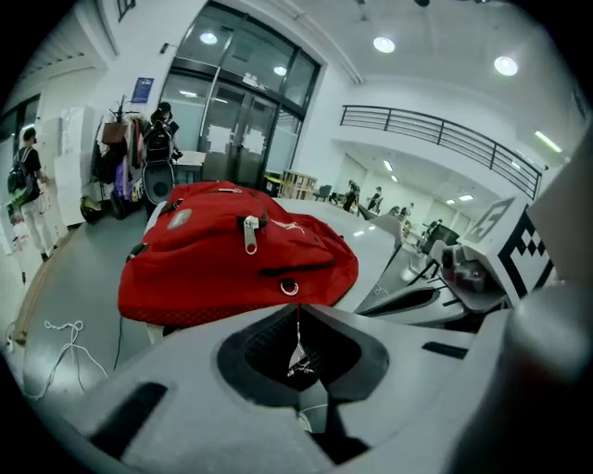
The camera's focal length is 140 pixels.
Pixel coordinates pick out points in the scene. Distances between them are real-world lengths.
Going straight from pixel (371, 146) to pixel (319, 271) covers 185.6 inches.
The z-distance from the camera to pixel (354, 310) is 9.3 inches.
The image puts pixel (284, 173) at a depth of 115.3 inches.
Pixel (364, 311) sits 5.2 inches from the camera.
